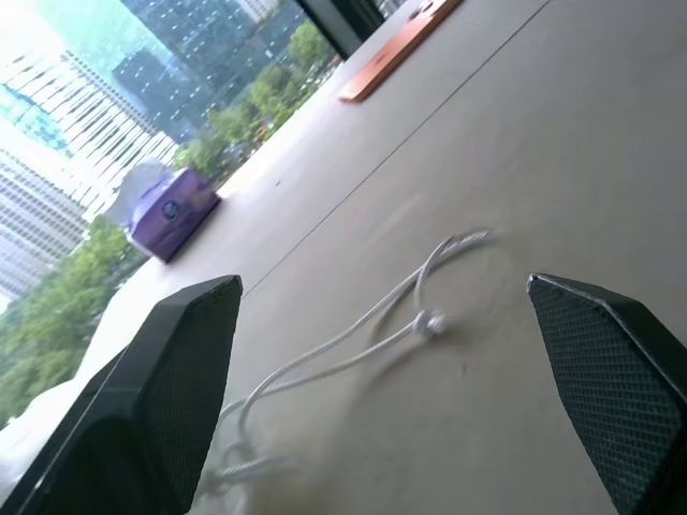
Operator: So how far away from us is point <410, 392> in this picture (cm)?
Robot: about 16.3 cm
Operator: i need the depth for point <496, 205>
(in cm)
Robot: about 19.9 cm
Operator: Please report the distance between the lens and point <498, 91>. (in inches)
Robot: about 10.7 in
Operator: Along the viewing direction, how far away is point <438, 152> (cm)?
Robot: about 27.4 cm
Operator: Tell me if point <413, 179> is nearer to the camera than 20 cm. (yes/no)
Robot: no
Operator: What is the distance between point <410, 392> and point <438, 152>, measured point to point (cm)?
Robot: about 16.8 cm
